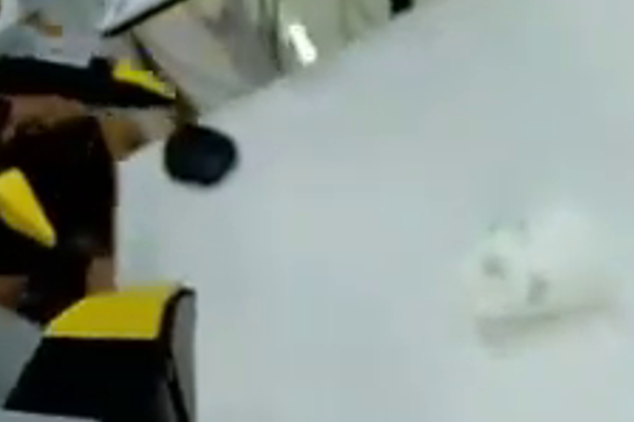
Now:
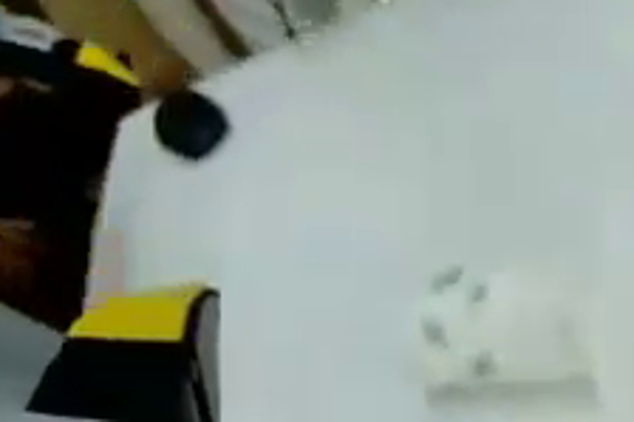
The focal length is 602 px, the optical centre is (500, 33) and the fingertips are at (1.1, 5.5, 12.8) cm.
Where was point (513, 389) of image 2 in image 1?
[555, 322]
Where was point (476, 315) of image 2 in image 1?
[527, 247]
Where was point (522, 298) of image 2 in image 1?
[567, 227]
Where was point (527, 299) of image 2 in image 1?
[571, 228]
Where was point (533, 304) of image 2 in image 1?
[572, 232]
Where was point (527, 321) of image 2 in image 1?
[569, 246]
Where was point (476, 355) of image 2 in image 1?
[531, 282]
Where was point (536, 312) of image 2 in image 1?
[575, 238]
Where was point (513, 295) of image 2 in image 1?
[559, 225]
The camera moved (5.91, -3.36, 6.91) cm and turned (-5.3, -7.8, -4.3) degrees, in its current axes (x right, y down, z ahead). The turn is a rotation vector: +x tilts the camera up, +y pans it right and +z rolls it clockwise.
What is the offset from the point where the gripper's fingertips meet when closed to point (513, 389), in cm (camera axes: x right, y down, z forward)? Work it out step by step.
Match in image 1: (555, 322)
Lens distortion: too large to triangulate
Depth ≈ 25.6 cm
Right of the camera ≈ 0.6 cm
Down from the camera ≈ 17.3 cm
From the fingertips = (right, down, depth) - fingertips = (0.6, 17.3, 25.6) - (1.1, 5.5, 12.8) = (-0.5, 11.8, 12.8) cm
Would closing now pinch that exact spot? no
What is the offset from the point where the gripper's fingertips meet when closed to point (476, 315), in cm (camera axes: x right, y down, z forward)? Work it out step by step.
Match in image 1: (527, 247)
Lens distortion: too large to triangulate
Depth ≈ 23.9 cm
Right of the camera ≈ -1.0 cm
Down from the camera ≈ 12.2 cm
From the fingertips = (right, down, depth) - fingertips = (-1.0, 12.2, 23.9) - (1.1, 5.5, 12.8) = (-2.1, 6.7, 11.1) cm
Would closing now pinch that exact spot? no
